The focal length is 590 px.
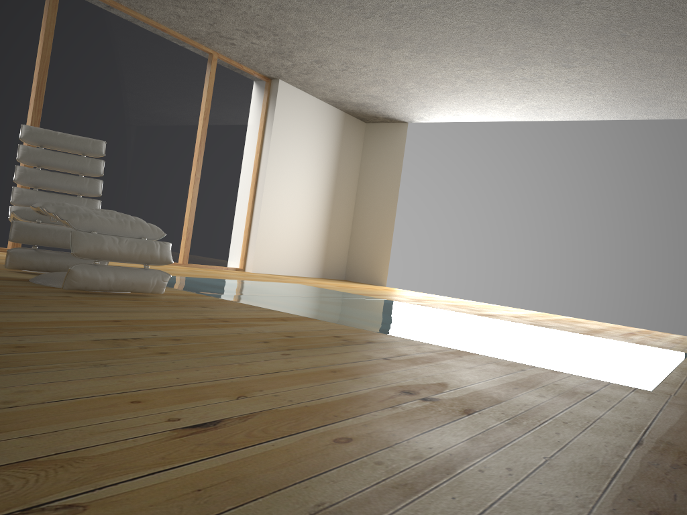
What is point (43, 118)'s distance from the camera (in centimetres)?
519

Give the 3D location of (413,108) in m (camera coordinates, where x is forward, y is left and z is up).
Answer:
(7.96, -0.94, 1.76)

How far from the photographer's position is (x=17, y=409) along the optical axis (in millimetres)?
1078

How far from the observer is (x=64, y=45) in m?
5.28

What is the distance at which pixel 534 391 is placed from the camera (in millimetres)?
1955

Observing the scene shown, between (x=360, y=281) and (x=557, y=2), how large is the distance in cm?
532

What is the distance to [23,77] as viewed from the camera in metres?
5.01

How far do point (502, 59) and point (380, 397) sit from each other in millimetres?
4903

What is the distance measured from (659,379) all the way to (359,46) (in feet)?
14.2

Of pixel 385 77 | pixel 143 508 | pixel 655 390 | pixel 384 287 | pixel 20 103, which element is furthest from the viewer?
pixel 384 287

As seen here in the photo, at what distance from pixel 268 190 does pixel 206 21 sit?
2.29m

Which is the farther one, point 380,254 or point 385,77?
point 380,254

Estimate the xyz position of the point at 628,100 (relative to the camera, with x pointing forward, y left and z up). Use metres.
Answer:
(6.44, -3.09, 1.50)

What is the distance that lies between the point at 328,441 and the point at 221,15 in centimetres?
525

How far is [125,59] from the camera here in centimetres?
580

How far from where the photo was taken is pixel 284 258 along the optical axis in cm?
789

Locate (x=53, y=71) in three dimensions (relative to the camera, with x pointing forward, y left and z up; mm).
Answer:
(5222, 2548, 1478)

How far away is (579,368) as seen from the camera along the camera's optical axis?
2683 mm

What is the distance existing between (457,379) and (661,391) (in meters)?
0.95

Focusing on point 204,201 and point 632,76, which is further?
point 204,201

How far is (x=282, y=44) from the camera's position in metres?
6.17

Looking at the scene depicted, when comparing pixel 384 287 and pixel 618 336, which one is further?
pixel 384 287

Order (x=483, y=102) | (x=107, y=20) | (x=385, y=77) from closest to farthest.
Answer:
(x=107, y=20)
(x=385, y=77)
(x=483, y=102)
